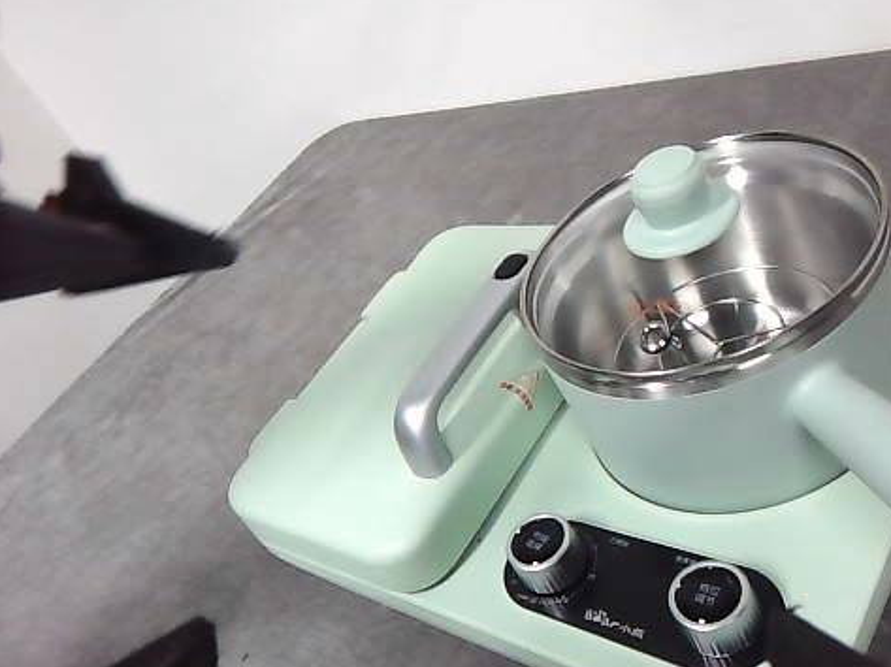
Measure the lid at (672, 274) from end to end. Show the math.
True span: about 15.4 cm
Opposite edges: (535, 336), (879, 183)
Apparent span = sqrt((879 - 535)^2 + (336 - 183)^2) = 376 px
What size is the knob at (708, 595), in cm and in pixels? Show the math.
True span: about 3.8 cm
Opposite edges: (693, 564), (737, 652)
Apparent span = sqrt((737 - 693)^2 + (652 - 564)^2) = 98 px
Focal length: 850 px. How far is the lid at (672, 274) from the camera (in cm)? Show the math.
Distance = focal length * true span / apparent span = 850 * 15.4 / 376 = 34.8 cm
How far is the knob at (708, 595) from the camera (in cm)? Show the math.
Distance = focal length * true span / apparent span = 850 * 3.8 / 98 = 33.0 cm
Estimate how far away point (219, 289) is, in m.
0.908
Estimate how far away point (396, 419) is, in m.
0.426
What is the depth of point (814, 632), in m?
0.114
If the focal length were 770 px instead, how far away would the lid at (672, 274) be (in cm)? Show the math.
Distance = focal length * true span / apparent span = 770 * 15.4 / 376 = 31.5 cm
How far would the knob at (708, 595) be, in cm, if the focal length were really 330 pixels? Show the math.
Distance = focal length * true span / apparent span = 330 * 3.8 / 98 = 12.8 cm
